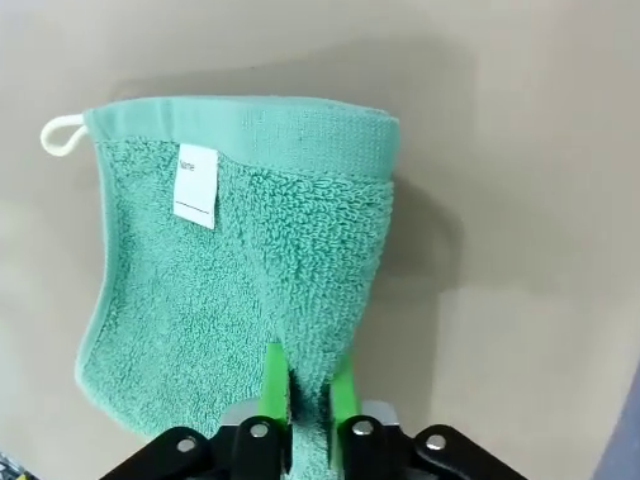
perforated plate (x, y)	Perforated plate not found.
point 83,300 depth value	27 cm.
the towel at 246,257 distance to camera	16 cm.
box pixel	Not in frame.
